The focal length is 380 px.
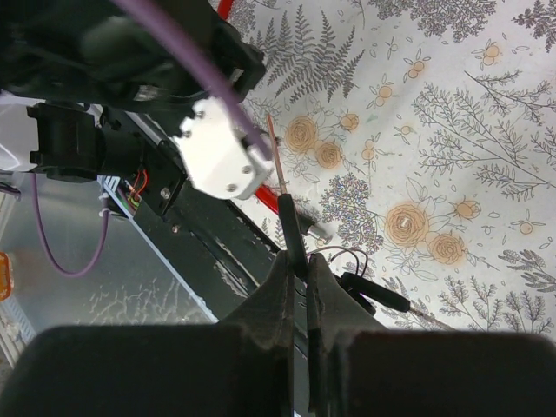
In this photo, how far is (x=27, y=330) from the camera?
0.727 m

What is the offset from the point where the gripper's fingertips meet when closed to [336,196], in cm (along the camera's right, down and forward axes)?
(5.0, -3.2, 23.1)

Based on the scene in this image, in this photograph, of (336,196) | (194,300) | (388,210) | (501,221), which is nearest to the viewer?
(501,221)

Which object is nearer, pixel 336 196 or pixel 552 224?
pixel 552 224

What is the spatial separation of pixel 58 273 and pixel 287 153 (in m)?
0.492

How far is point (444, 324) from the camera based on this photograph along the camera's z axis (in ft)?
1.056

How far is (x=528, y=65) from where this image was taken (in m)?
0.287

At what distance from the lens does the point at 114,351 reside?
0.111 feet

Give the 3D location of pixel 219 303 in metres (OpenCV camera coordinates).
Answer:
(-0.070, 0.116, 0.461)

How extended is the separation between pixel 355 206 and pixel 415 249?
0.071 metres

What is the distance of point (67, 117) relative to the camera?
0.427 meters

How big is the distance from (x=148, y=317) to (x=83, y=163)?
0.746 feet

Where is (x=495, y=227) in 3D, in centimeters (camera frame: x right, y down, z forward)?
(18.2, 1.6, 30.0)

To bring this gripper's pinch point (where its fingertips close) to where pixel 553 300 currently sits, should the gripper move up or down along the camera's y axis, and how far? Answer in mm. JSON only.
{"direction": "down", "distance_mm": 52}

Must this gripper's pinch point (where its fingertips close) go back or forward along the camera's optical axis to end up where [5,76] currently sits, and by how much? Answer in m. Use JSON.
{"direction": "forward", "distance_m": 0.040}

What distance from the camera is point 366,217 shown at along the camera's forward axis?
36.3 cm

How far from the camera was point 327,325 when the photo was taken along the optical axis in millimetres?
77

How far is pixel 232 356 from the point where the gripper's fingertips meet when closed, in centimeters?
11.7

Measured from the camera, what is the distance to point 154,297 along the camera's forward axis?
1.733 feet

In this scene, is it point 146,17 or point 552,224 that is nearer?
point 146,17

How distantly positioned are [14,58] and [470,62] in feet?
1.049

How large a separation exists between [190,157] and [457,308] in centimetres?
25.6

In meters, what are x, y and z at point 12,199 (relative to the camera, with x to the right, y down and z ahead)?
(-0.511, -0.017, 0.757)

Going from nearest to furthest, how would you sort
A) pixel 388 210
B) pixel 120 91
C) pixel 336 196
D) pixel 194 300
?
pixel 120 91
pixel 388 210
pixel 336 196
pixel 194 300

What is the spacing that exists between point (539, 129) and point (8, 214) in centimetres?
88.1

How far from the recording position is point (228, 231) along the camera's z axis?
0.458 metres

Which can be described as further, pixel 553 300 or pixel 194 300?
pixel 194 300
